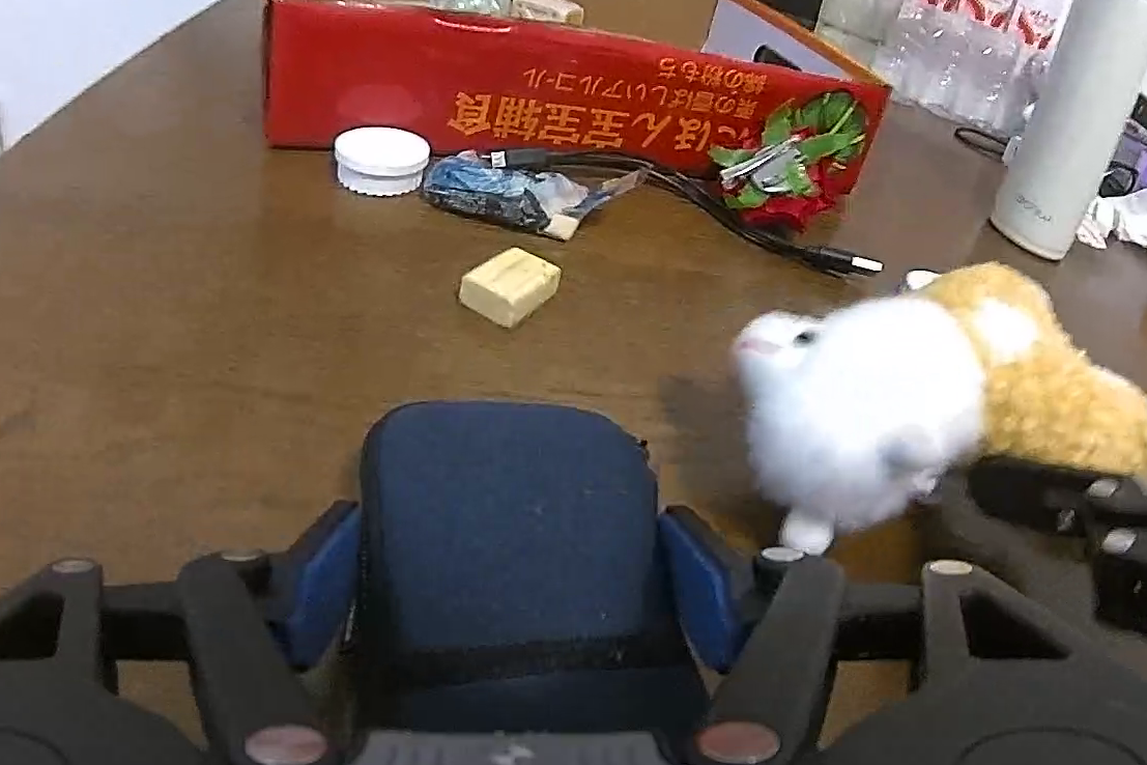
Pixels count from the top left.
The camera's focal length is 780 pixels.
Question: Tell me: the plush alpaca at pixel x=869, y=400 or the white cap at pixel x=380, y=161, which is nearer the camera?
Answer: the plush alpaca

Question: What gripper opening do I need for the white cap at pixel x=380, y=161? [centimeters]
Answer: 3.8 centimeters

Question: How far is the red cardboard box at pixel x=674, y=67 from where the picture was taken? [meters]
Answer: 0.342 meters

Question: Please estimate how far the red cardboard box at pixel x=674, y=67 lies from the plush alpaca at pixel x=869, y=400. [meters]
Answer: 0.219 meters

